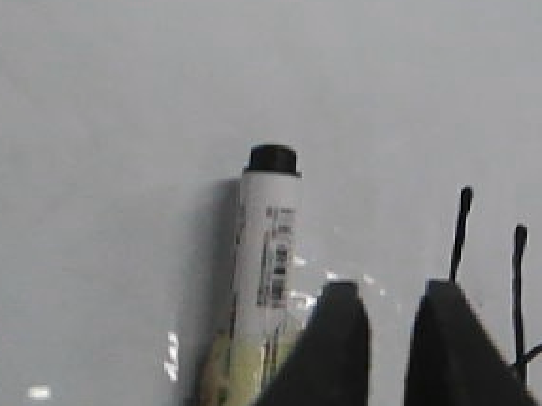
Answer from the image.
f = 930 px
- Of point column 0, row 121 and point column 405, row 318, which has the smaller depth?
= point column 0, row 121
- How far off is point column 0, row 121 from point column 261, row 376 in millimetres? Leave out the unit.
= 94
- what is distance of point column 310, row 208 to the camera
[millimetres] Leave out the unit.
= 278
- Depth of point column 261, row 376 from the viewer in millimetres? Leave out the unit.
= 254
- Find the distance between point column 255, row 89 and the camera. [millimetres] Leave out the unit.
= 270
